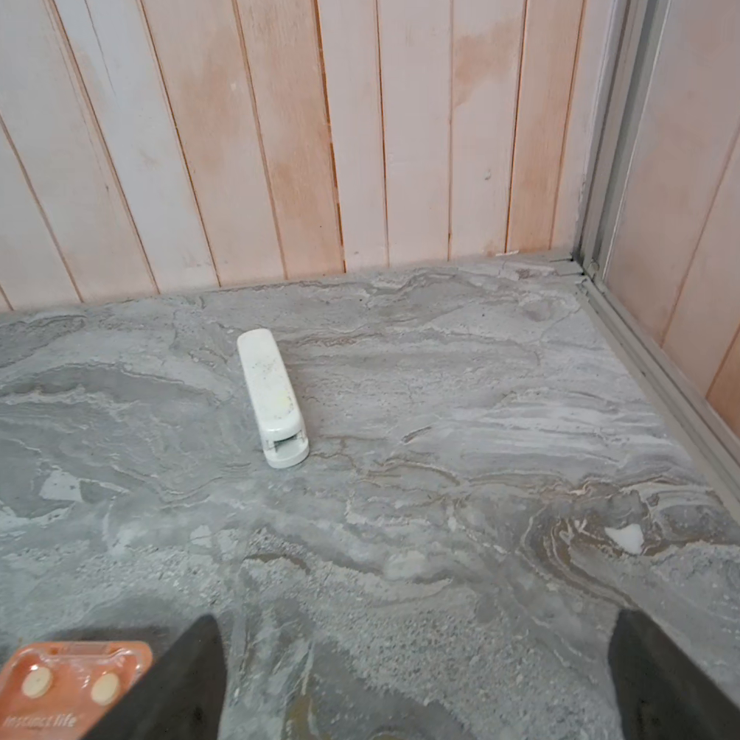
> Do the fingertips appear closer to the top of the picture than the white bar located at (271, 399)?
No.
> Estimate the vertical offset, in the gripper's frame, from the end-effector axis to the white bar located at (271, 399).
8.6 centimeters down.
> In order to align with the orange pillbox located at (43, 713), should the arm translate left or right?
Left.
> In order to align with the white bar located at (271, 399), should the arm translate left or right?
Left.
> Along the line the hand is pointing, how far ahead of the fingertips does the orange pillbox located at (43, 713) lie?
6.8 centimeters.
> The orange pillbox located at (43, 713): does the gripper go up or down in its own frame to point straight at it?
Down.
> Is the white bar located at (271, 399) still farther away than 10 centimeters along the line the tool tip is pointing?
Yes.
